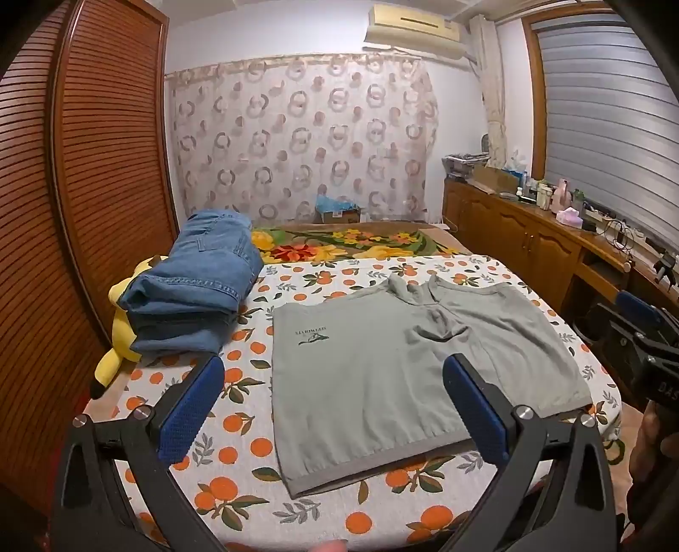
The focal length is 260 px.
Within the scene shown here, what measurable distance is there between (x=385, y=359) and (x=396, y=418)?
83mm

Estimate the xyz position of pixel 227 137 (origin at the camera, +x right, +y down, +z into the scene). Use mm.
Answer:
(-851, -1203, 1761)

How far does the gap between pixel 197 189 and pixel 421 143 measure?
1.96 m

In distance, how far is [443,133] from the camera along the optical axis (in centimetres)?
189.0

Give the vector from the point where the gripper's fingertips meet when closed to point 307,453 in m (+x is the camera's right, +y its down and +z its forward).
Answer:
(-0.022, 0.111, 0.064)

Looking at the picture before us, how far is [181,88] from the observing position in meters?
1.46

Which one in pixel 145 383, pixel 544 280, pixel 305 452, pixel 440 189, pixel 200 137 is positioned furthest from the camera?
pixel 440 189

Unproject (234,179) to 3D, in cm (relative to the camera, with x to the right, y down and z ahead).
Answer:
(-81.1, -87.8, 194.7)

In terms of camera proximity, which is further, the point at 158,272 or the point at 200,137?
the point at 200,137

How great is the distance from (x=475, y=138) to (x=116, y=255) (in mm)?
2740

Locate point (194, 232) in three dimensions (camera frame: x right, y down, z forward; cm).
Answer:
(-25.3, -9.8, 42.7)

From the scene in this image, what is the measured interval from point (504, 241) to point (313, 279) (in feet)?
5.25

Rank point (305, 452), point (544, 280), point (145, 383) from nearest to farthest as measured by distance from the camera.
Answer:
point (305, 452) < point (145, 383) < point (544, 280)

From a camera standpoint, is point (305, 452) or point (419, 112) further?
point (419, 112)

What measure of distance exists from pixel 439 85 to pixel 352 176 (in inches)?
47.55

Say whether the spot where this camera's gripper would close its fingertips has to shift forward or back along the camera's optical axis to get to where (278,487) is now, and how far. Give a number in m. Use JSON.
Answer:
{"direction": "forward", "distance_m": 0.038}

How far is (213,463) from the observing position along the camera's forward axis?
0.593 ft

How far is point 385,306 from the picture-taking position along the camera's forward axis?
1.271ft

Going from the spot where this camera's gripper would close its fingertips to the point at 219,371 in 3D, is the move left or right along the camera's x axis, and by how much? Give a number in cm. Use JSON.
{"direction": "left", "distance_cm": 4.8}

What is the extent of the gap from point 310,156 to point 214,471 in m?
2.14

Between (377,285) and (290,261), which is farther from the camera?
(290,261)

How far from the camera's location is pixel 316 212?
2142 millimetres

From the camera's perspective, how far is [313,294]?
426 mm

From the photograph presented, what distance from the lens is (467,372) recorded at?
3.37 inches

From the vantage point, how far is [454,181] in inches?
78.85

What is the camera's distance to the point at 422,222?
224.0 cm

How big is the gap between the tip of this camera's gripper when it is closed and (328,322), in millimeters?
231
